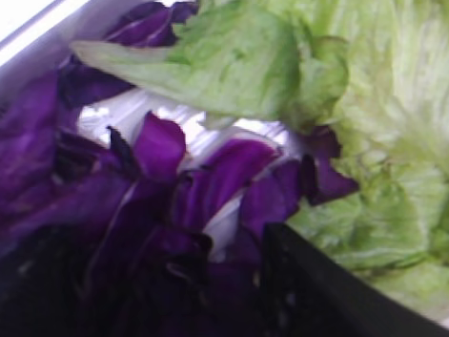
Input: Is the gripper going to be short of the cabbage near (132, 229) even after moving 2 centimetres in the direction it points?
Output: no
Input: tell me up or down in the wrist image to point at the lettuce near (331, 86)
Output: up
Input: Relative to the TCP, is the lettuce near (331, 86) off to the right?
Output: yes
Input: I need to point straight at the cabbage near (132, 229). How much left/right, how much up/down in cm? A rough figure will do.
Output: left: 1 and up: 0
